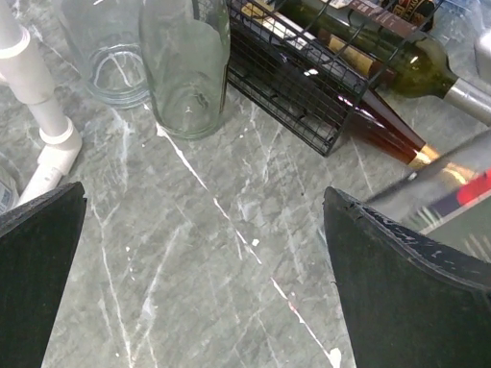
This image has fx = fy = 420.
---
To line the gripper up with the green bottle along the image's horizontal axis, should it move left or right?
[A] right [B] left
[A] right
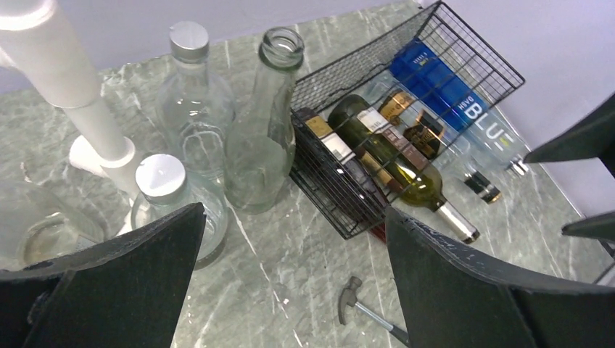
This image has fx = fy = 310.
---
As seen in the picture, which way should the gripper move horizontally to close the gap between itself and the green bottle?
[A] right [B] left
[A] right
